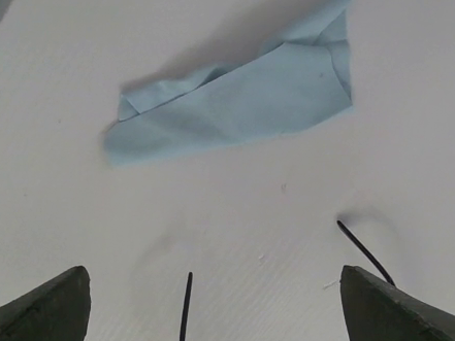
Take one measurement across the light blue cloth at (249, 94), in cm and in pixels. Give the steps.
Physical span: about 14.8 cm
Opposite edges: (110, 162), (348, 46)
Span in pixels = sqrt((348 - 110)^2 + (162 - 46)^2) = 265 px
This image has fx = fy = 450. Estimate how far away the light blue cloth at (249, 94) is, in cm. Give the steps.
Depth = focal length * physical span / span in pixels = 450 * 14.8 / 265 = 25.1 cm
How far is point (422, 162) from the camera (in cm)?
27.0
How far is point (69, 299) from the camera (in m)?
0.128
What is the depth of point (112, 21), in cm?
23.1
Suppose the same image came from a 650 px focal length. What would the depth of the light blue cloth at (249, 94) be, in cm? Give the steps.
Depth = focal length * physical span / span in pixels = 650 * 14.8 / 265 = 36.3 cm
